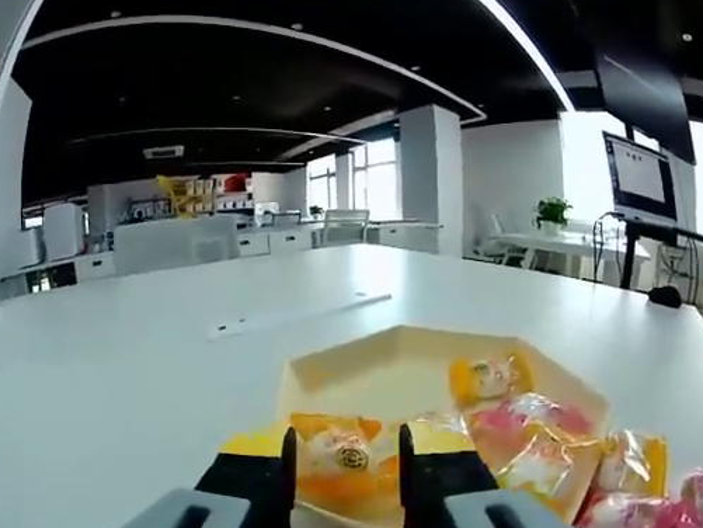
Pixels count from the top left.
point column 414, row 240 observed depth	145.2 in
point column 546, row 472 distance to camera	2.9 in
camera-to-point column 351, row 308 distance	16.6 in
point column 275, row 33 depth value	81.8 in
distance between point column 546, row 472 and point column 319, row 482	3.7 in
